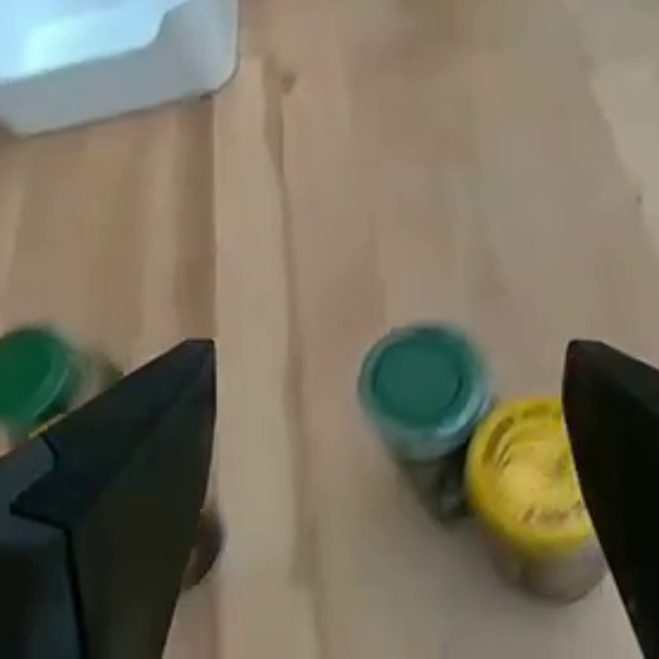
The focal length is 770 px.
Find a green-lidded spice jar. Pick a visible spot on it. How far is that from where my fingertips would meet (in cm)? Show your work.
Where the fingertips would meet: at (391, 369), depth ≈ 10.9 cm
Green-lidded spice jar: at (422, 388), depth ≈ 26.5 cm
Forward = object depth − fingertip depth = 26.5 − 10.9 = 15.6 cm
Right of the fingertips ≈ 2.6 cm
Down from the fingertips ≈ 3.3 cm
Distance = √(forward² + right² + down²) = √(15.6² + 2.6² + 3.3²) = 16.2 cm
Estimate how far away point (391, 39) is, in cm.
51.6
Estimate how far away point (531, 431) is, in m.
0.246
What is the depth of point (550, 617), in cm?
31.0
